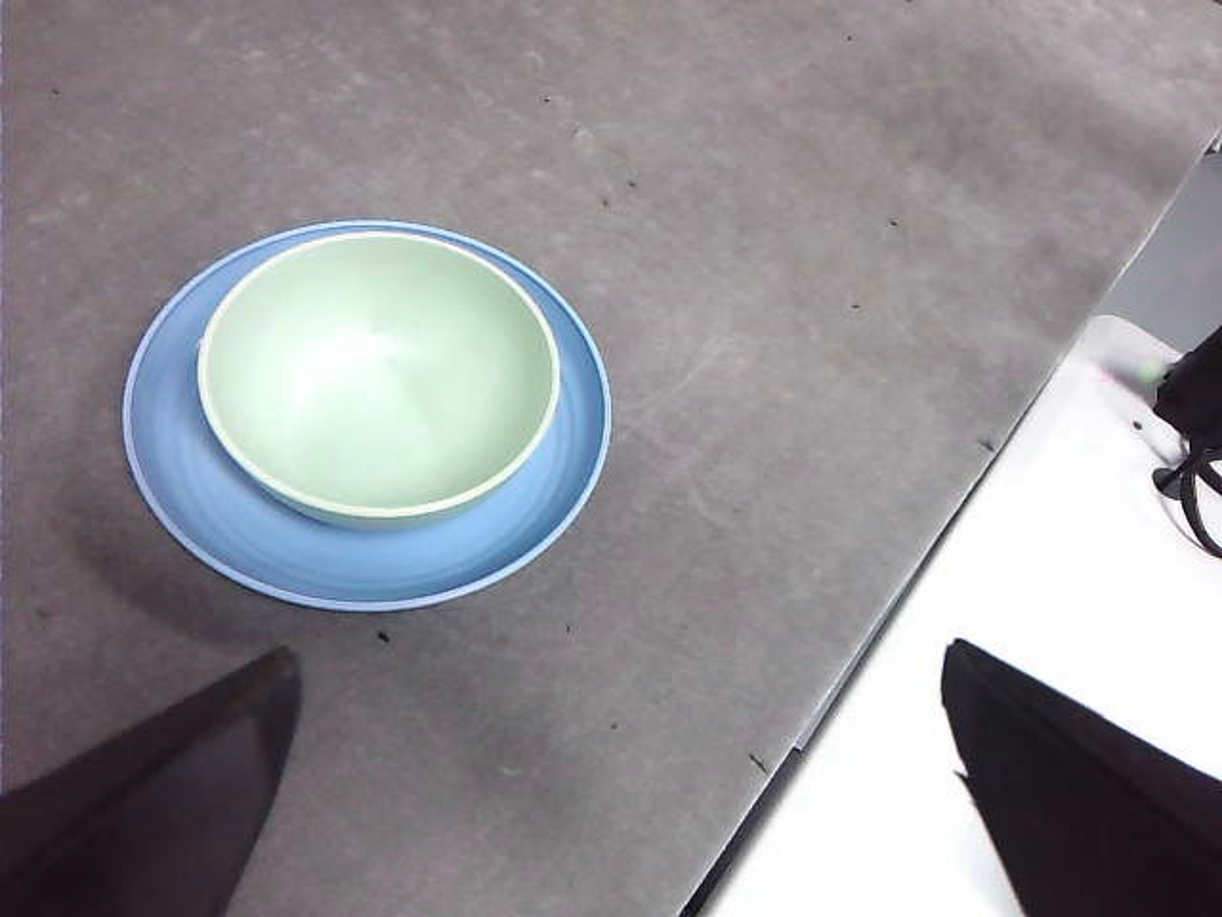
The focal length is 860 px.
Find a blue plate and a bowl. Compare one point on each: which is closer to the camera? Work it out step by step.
Blue plate: at (243, 533), depth ~ 35.0 cm
Bowl: at (379, 371), depth ~ 40.1 cm
Compare the depths: 35.0 < 40.1
Answer: blue plate
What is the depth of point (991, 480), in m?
0.453
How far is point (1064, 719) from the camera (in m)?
0.096
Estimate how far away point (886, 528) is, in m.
0.424
